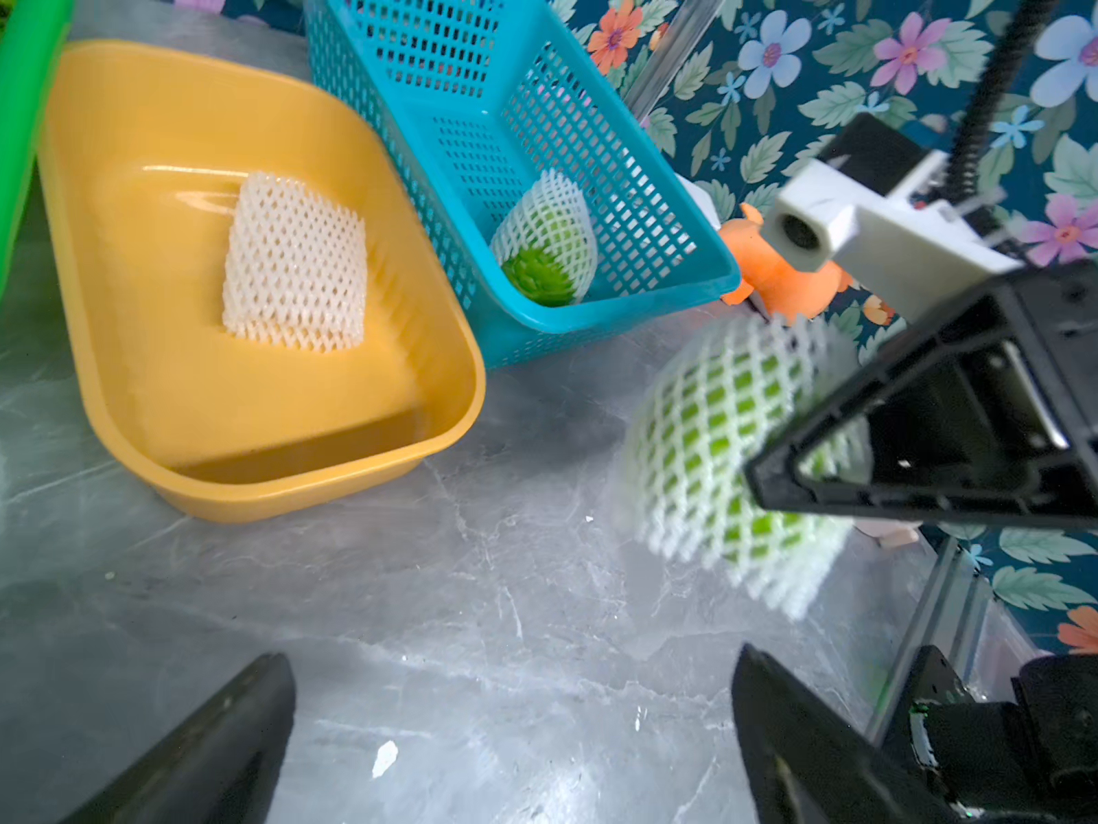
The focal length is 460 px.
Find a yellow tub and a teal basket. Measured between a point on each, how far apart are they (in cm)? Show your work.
Yellow tub: pixel (258, 430), depth: about 24.0 cm
Teal basket: pixel (486, 101), depth: about 49.1 cm
Gap across the image: about 33.6 cm
Depth gap = 49.1 - 24.0 = 25.1 cm
Total distance = sqrt(gap across the image^2 + depth gap^2) = sqrt(33.6^2 + 25.1^2) = 41.9 cm
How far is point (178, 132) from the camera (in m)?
0.262
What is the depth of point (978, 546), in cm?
59.0
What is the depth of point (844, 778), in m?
0.068
